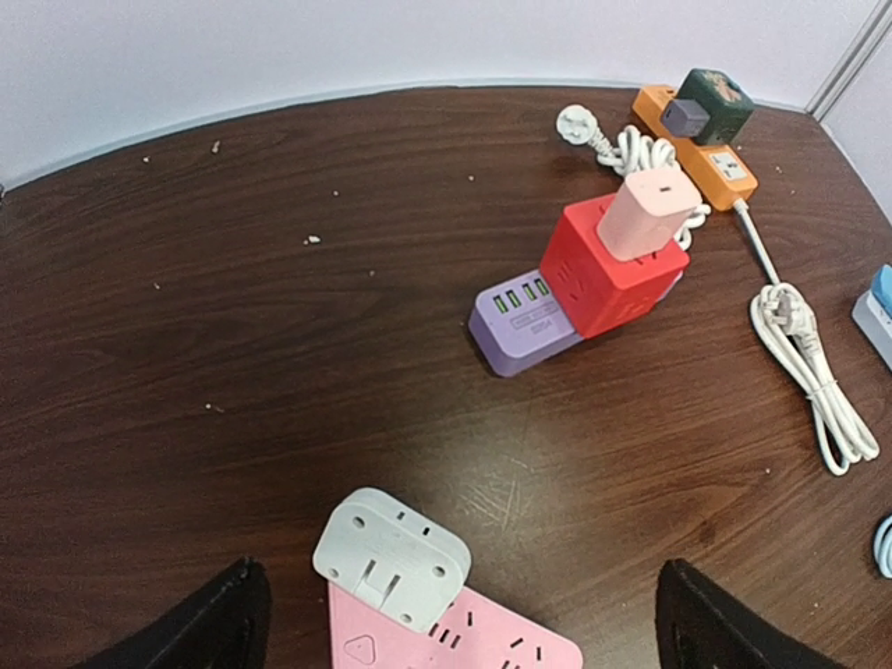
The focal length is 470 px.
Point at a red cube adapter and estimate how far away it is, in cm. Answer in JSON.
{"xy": [602, 293], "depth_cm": 24.4}
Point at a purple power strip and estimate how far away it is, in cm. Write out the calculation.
Pixel: (519, 324)
Endpoints: (480, 345), (556, 301)
Span in pixels = √((556 - 480)² + (345 - 301)²) = 88 px
Physical span ≈ 5.6 cm
Distance = focal length · physical span / span in pixels = 470 · 5.6 / 88 = 29.9 cm
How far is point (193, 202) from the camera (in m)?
0.338
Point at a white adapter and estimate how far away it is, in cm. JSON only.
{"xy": [400, 563], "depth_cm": 18.7}
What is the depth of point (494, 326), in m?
0.282
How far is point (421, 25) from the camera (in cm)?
37.7
